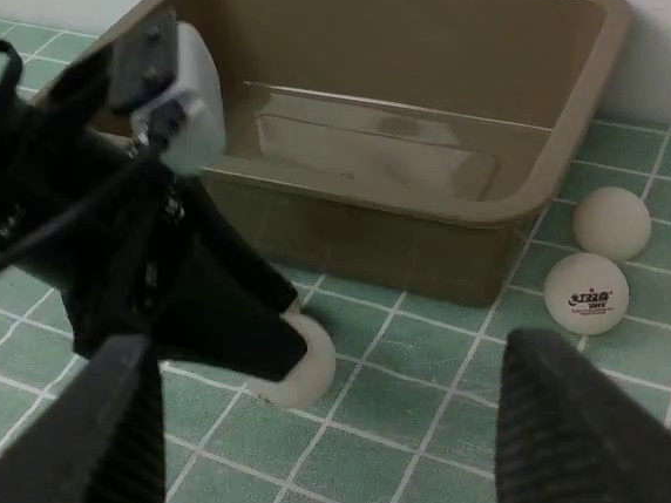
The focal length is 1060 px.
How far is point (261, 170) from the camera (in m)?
0.530
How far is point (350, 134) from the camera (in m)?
0.698
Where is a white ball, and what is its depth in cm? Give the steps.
Position in the image: (584, 289)
Edge pixels: (543, 294), (628, 294)
Apparent size = 628 - 543 = 85 px
Physical size: about 3.9 cm
Depth = focal length * physical size / apparent size = 1060 * 3.9 / 85 = 48.6 cm
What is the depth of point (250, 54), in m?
0.755
